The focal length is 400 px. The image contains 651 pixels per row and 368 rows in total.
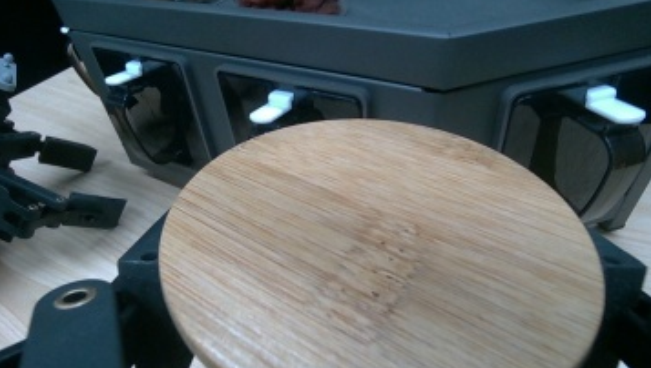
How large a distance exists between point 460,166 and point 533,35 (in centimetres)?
8.9

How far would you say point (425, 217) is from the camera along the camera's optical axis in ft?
0.243

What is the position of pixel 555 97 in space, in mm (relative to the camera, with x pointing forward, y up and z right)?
(158, 35, 92)

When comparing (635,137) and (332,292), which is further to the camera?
(635,137)

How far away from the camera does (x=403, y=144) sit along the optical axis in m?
0.092

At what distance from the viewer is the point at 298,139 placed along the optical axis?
0.094 m

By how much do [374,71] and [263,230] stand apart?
106mm

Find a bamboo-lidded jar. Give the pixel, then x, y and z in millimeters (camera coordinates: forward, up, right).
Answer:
(380, 261), at (66, -13, 9)

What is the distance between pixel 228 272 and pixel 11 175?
0.262 m

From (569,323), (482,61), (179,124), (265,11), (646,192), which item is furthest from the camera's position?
(646,192)

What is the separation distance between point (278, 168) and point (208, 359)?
42 millimetres

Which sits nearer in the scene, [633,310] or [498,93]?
[633,310]

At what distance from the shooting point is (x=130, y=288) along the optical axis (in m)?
0.074

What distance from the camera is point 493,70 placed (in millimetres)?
148

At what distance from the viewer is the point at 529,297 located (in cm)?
6.1

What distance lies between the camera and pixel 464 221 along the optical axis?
0.073 metres

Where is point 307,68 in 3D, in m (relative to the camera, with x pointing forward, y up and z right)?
(0.175, 0.051, -0.008)

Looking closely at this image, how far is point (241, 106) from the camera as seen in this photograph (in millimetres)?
205
